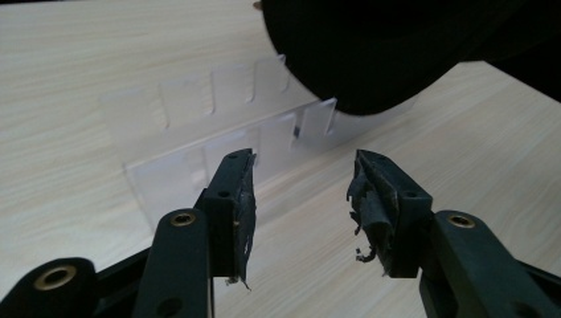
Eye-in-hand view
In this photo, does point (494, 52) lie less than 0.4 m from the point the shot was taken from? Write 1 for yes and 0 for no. 1
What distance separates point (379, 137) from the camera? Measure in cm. 31.1 cm
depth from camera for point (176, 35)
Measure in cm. 38.2 cm
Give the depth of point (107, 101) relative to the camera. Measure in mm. 178 mm
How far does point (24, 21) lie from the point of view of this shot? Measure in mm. 342 mm
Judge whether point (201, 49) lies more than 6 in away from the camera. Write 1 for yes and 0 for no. 1
